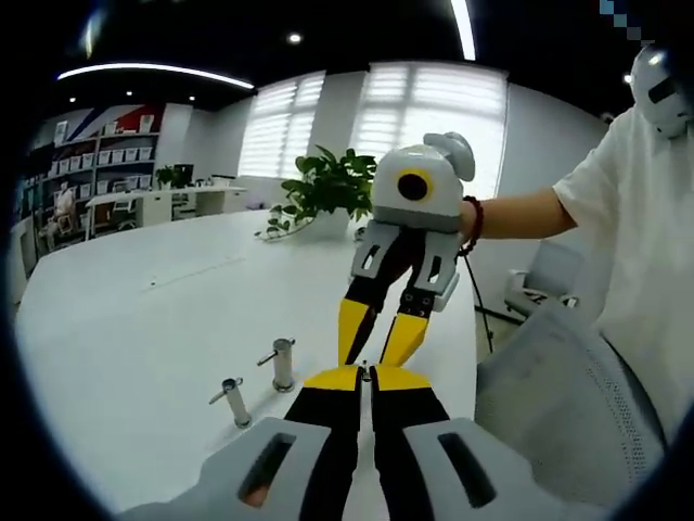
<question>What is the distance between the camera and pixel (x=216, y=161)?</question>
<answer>3.727m.</answer>
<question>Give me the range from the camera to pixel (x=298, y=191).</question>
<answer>0.770m.</answer>
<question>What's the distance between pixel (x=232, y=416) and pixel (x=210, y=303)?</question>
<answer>0.230m.</answer>
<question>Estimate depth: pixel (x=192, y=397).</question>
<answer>0.163m.</answer>
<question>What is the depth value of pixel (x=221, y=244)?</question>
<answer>0.601m.</answer>
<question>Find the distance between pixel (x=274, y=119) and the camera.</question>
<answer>2.973m.</answer>
